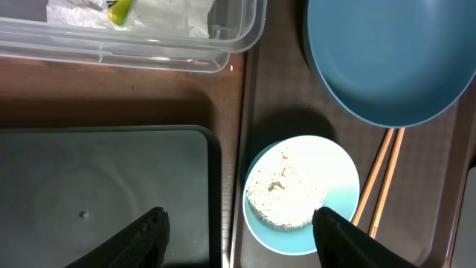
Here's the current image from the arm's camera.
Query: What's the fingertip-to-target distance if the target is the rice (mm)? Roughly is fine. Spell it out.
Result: One hundred seventy-eight millimetres
